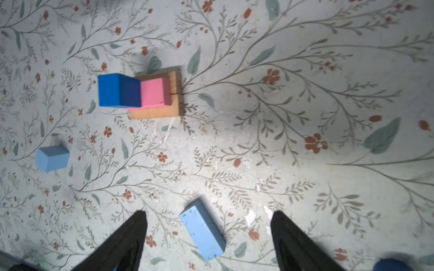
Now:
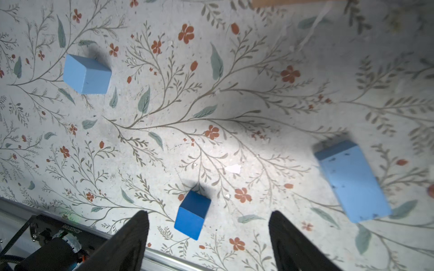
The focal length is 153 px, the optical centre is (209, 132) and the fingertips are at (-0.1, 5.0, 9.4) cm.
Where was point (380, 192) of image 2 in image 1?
[214, 238]
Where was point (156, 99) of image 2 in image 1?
[95, 171]
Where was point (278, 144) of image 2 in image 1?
[164, 202]
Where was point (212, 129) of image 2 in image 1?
[127, 192]
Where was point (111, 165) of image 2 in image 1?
[70, 219]
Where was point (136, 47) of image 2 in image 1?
[82, 138]
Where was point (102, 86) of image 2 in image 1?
[62, 163]
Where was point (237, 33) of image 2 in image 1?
[132, 132]
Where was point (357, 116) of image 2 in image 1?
[200, 183]
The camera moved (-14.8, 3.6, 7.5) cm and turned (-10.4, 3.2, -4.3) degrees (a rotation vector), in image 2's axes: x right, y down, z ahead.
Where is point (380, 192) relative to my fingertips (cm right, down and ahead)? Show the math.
Same point in image 1: (214, 238)
Lens distortion: small
Without the rotation = (214, 238) rotated by (10.4, -3.2, 4.3) degrees = (199, 201)
Shift in x = 199 - 380 = -181 px
Pixels from centre = 199 - 209 = -10 px
Depth = (focal length * move right - pixels from centre * move ahead) / shift = (153 * (-14.8) - (-10) * 7.5) / (-181) = (-2264.4 - (-75)) / (-181) = -2189.4 / (-181) = 12.1 cm
Right of the camera: about 13.6 cm
Down from the camera: about 4.5 cm
Offset = (right, down, depth) - fingertips = (13.6, 4.5, 12.1) - (-0.1, 5.0, 9.4) = (13.7, -0.5, 2.7) cm
Between the fingers? no
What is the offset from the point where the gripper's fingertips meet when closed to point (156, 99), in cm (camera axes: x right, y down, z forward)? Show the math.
Same point in image 1: (95, 171)
Lens distortion: small
Without the rotation = (95, 171) rotated by (10.4, -3.2, 4.3) degrees = (83, 134)
Shift in x = 83 - 156 = -73 px
Pixels from centre = 83 - 209 = -126 px
Depth = (focal length * move right - pixels from centre * move ahead) / shift = (153 * (-14.8) - (-126) * 7.5) / (-73) = (-2264.4 - (-945)) / (-73) = -1319.4 / (-73) = 18.1 cm
Right of the camera: about -6.2 cm
Down from the camera: about -3.6 cm
Offset = (right, down, depth) - fingertips = (-6.2, -3.6, 18.1) - (-0.1, 5.0, 9.4) = (-6.1, -8.6, 8.7) cm
Between the fingers? no
